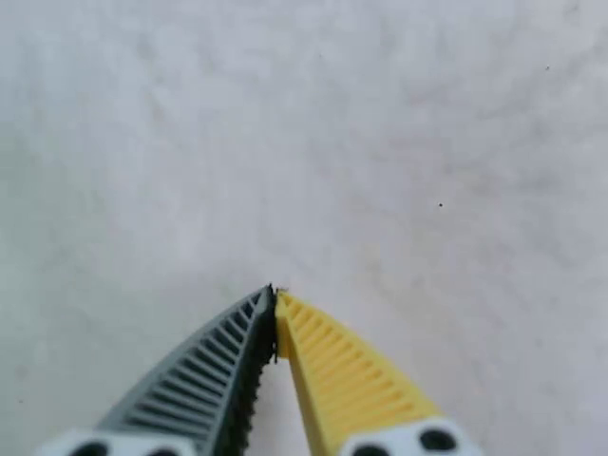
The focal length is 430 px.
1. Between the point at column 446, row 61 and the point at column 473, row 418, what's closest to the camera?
the point at column 473, row 418
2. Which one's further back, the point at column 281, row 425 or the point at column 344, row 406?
the point at column 281, row 425
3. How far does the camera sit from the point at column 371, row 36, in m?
0.154 m
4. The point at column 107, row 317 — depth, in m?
0.141 m
